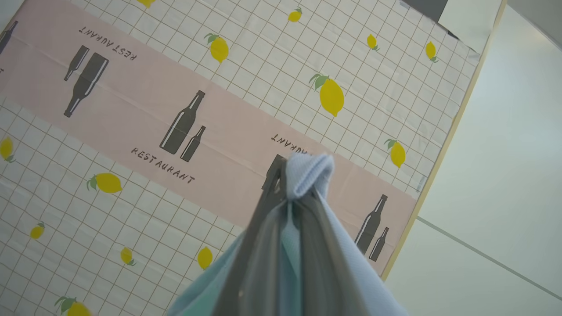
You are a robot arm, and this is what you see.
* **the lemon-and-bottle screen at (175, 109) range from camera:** 579 mm
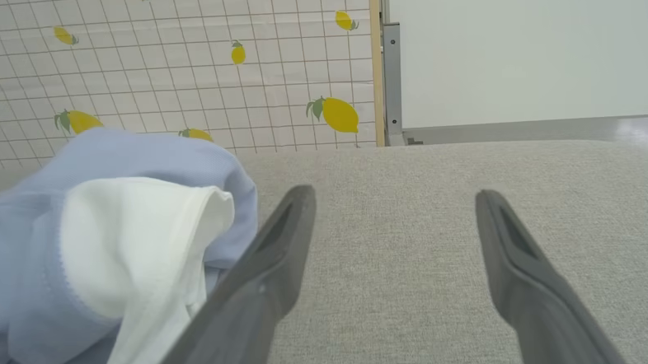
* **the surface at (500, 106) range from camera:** 1080 mm
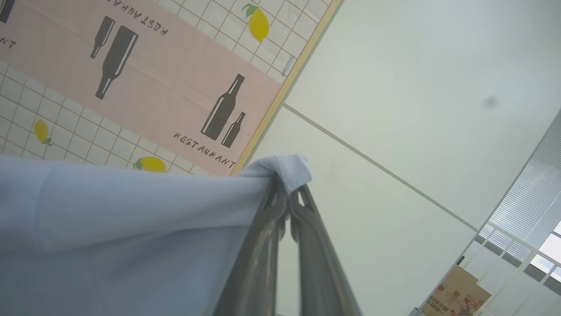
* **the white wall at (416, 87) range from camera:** 714 mm
